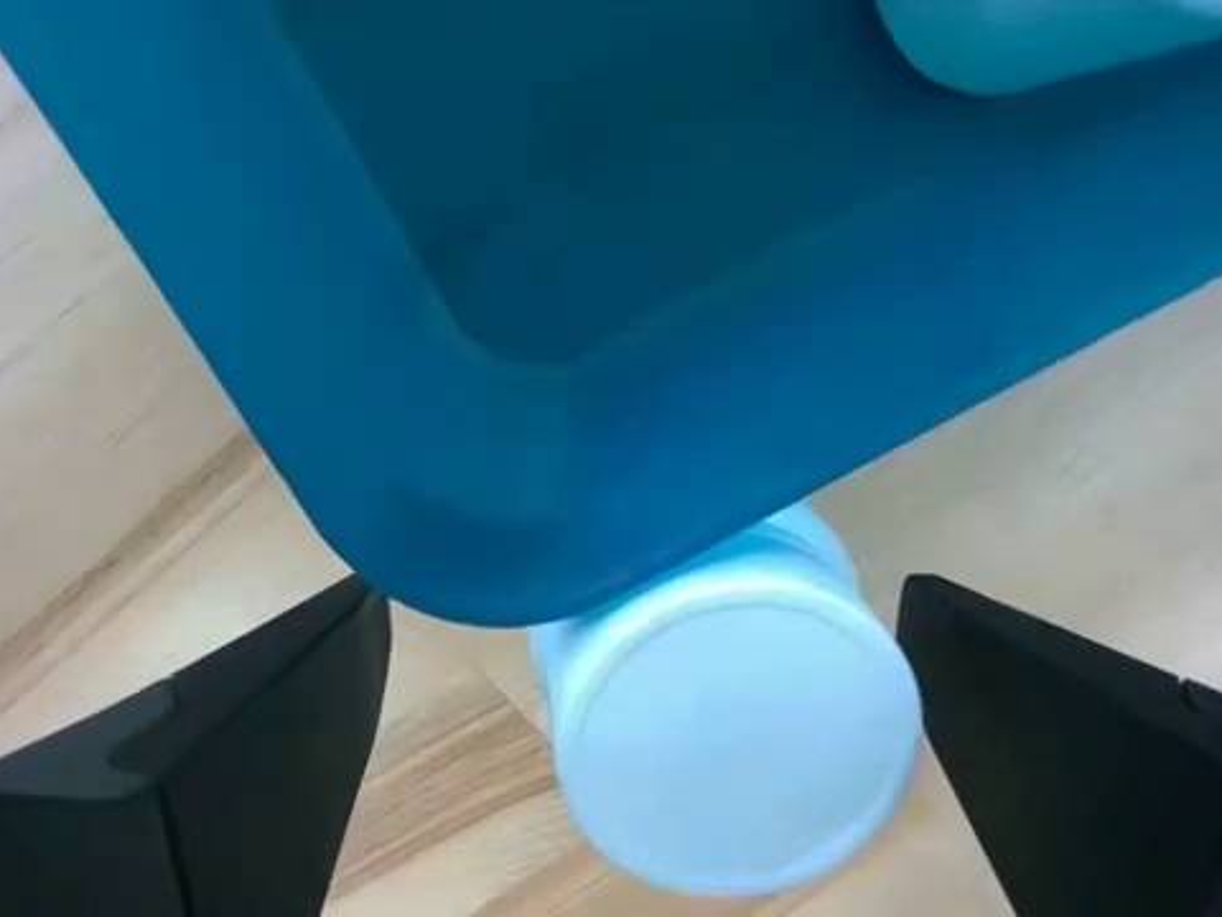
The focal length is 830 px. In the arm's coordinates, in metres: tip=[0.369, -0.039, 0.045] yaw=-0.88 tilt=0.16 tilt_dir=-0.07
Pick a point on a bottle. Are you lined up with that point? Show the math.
Bottle: at (729, 686)
Where the gripper would land: (650, 615)
Error right in the image ≈ 0.002 m
Error up in the image ≈ 0.006 m (measured parallel to the ground, though from here the point appears below the landing spot)
Image right, in the arm's axes = (cos(yaw), sin(yaw)) = (cos(-0.88), sin(-0.88)) = (0.637, -0.771)
Image up, in the arm's axes = (-sin(yaw), cos(yaw)) = (0.771, 0.637)
Move = error right × image right + error up × image up = 0.002 × (0.637, -0.771) + 0.006 × (0.771, 0.637) = (0.006, 0.002) m
Goal = tip + move = (0.369, -0.039) + (0.006, 0.002) = (0.375, -0.037) m
Length of the move = √(0.006² + 0.002²) = 0.006 m
Lined up (within 0.02 m)? 0.006 < 0.02, so yes
